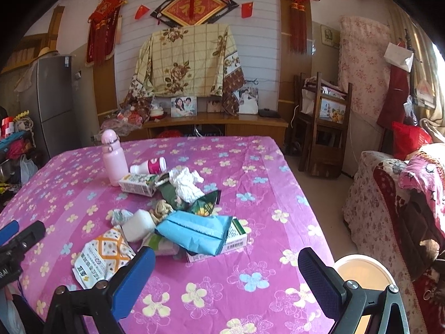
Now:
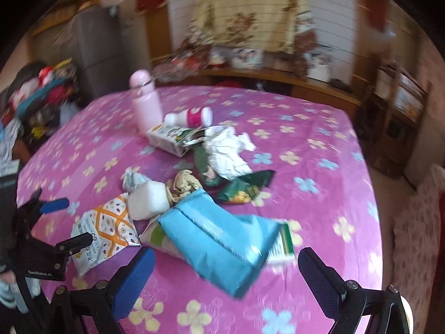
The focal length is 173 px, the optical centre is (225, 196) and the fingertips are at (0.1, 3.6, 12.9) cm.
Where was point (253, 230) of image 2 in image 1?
[215, 221]
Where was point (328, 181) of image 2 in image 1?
[262, 190]
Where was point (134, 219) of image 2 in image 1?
[130, 241]
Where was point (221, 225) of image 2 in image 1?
[195, 222]
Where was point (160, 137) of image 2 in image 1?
[133, 183]
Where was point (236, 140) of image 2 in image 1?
[191, 176]
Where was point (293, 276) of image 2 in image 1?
[253, 251]
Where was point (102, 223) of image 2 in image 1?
[104, 248]
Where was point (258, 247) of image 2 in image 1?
[221, 229]
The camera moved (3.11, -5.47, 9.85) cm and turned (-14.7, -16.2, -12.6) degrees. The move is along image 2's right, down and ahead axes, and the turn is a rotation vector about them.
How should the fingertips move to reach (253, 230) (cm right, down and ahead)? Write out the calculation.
Match in image 1: (215, 221)
Lens distortion: small
Without the rotation = (215, 221) rotated by (14.7, 16.2, 12.6) degrees = (264, 179)
Parallax in y = 179 − 230 = -51 px
Pixels from centre = 179 − 196 = -17 px
Depth = (focal length × move down − pixels from centre × move ahead) ÷ parallax = (173 × (-5.47) − (-17) × 9.85) ÷ (-51) = (-946.31 − (-167.45)) ÷ (-51) = -778.86 ÷ (-51) = 15.3 cm
Right of the camera = (x − centre x) × depth ÷ focal length = (253 − 225) × 15.3 ÷ 173 = 2.5 cm
Down from the camera = (y − centre y) × depth ÷ focal length = (230 − 196) × 15.3 ÷ 173 = 3.0 cm
From the fingertips = (right, down, depth) − fingertips = (2.5, 3.0, 15.3) − (0.1, 3.6, 12.9) = (2.4, -0.6, 2.4) cm
Would the fingertips close on that exact spot? no
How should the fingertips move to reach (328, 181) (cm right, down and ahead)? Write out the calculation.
Match in image 1: (262, 190)
Lens distortion: too large to triangulate
Depth by eye ≈ 26.3 cm
Right of the camera ≈ 18.2 cm
Down from the camera ≈ -2.8 cm
From the fingertips = (right, down, depth) − fingertips = (18.2, -2.8, 26.3) − (0.1, 3.6, 12.9) = (18.1, -6.4, 13.4) cm
Would the fingertips close on that exact spot? no
